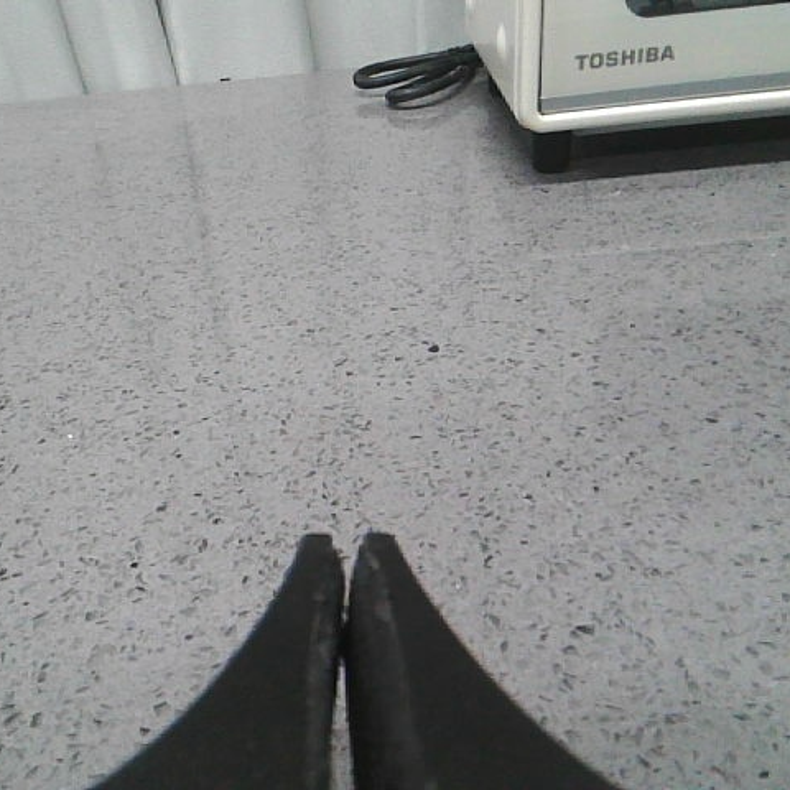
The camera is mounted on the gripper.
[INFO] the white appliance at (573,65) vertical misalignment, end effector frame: up: 7 cm
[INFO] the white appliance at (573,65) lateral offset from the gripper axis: right: 10 cm
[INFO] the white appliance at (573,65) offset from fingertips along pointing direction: 27 cm
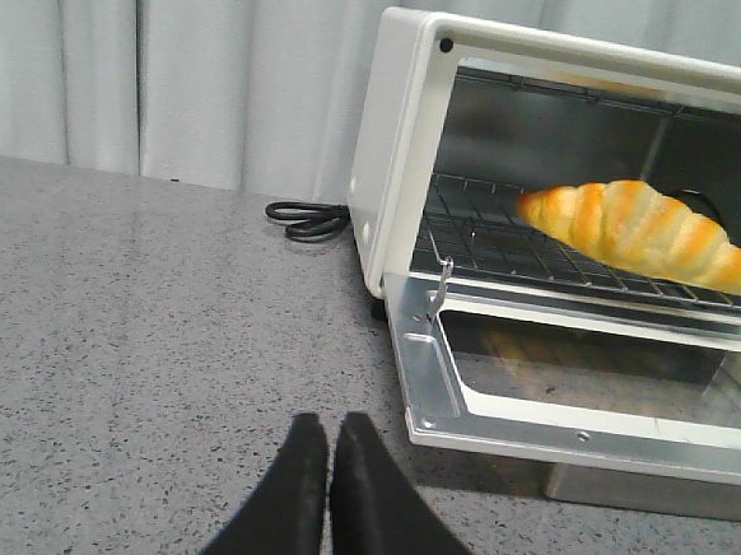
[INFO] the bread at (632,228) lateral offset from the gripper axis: right: 19 cm
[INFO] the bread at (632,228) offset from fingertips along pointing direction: 27 cm
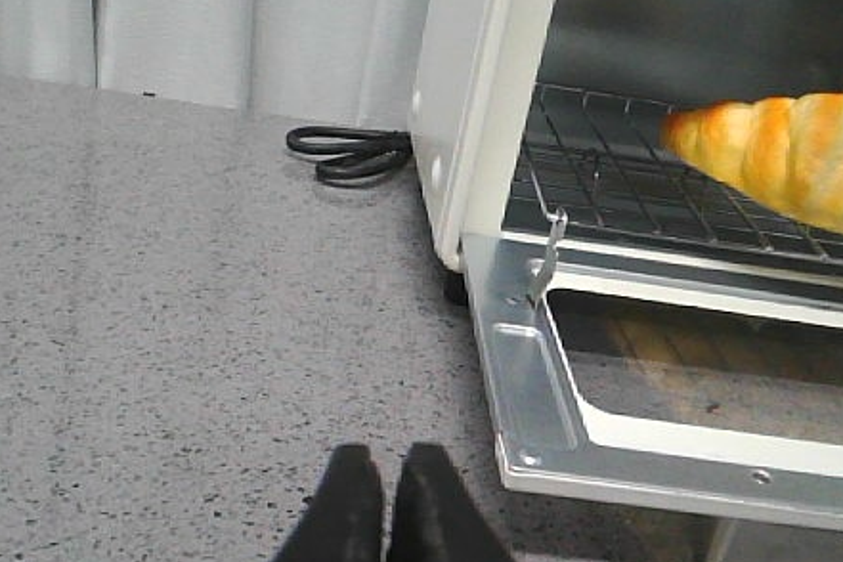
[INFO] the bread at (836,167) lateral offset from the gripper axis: right: 18 cm
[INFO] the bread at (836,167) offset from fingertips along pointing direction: 27 cm
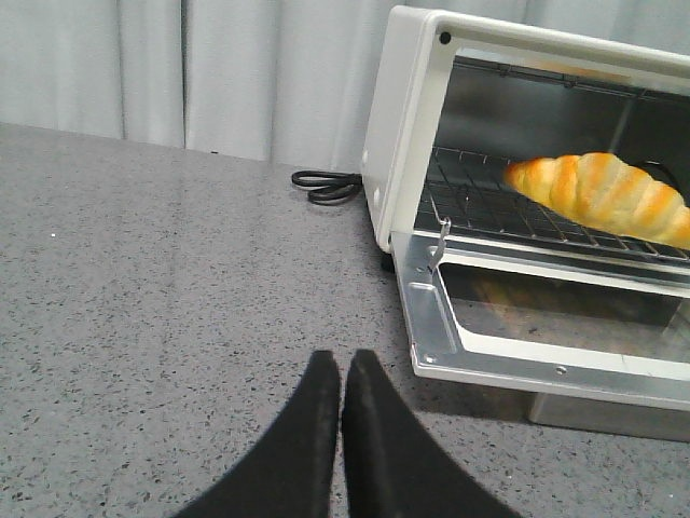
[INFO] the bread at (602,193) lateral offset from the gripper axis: right: 19 cm
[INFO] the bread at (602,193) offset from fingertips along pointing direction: 27 cm
